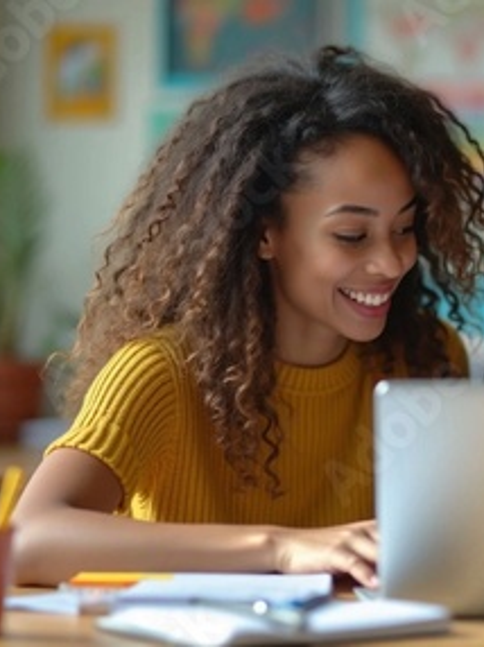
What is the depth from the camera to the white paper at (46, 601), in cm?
164.6
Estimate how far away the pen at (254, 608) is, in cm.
154.4
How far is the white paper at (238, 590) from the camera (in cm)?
164.0
